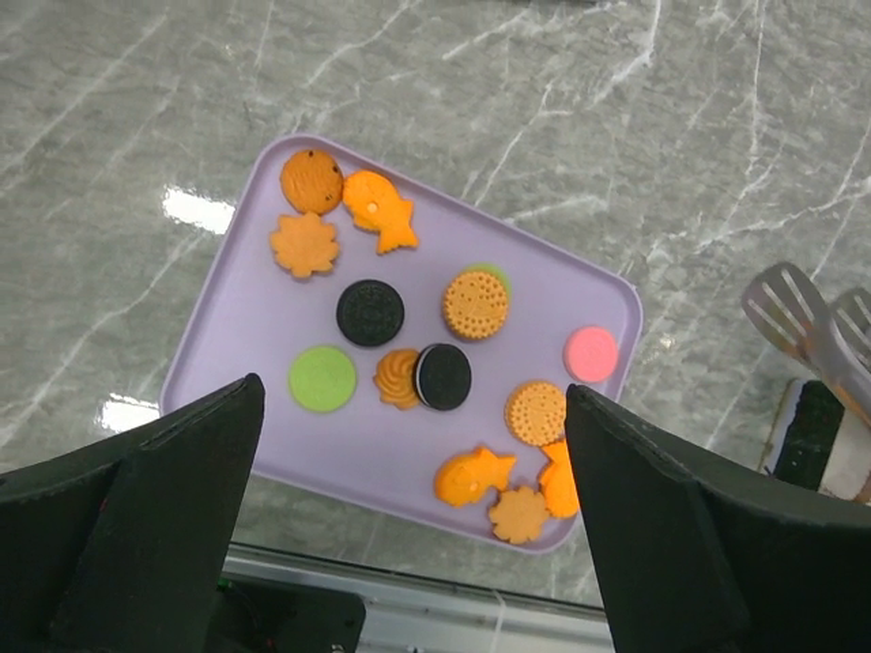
Which sideways direction is away from the purple tray at <370, 455> for the gripper, left or right?
Answer:
Right
Quick check: does the orange round cookie at <536, 402> need to move right to match the stationary gripper's horizontal position?
Answer:
No
